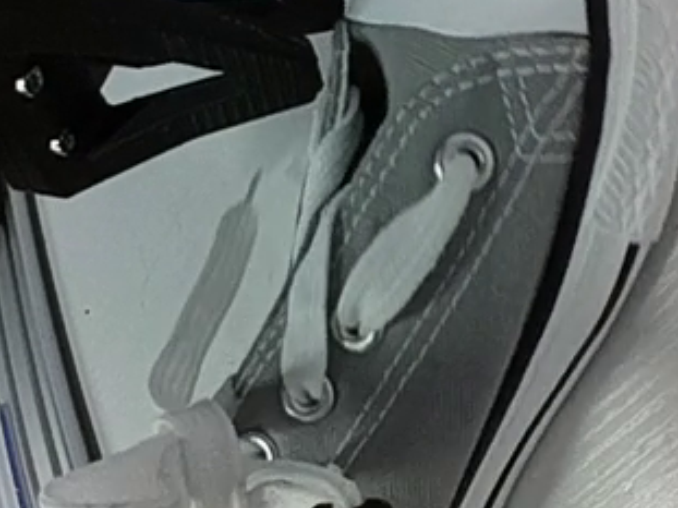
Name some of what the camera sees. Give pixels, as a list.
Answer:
- white lace [186, 506]

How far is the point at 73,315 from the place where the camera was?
340mm

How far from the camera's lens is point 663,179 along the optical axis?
4.69 inches

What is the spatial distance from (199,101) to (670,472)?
0.416 ft

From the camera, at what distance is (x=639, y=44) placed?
0.113m

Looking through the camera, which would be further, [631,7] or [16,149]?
[16,149]

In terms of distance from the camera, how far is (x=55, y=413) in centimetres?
32.7

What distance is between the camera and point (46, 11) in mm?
137

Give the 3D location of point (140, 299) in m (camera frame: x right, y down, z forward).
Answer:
(-0.078, 0.019, 0.292)

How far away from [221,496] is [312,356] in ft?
0.093

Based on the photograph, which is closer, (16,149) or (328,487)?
(328,487)

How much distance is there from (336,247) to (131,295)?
19.3cm

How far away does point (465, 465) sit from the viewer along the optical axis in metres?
0.124

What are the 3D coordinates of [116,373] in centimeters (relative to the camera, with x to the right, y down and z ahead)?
(-9.2, 5.1, 30.3)

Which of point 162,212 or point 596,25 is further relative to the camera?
point 162,212

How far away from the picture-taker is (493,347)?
0.119 metres

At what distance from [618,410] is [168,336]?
0.574ft

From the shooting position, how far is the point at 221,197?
258mm
